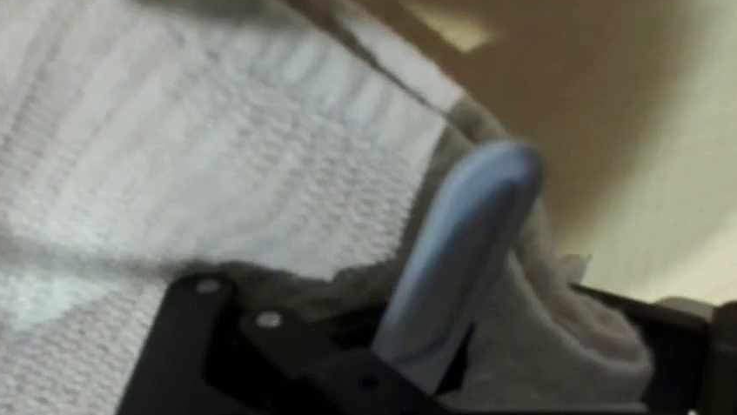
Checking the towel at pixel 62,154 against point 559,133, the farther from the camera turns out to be point 559,133.
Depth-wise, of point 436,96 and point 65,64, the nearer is point 65,64.
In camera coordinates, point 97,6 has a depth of 114 mm.
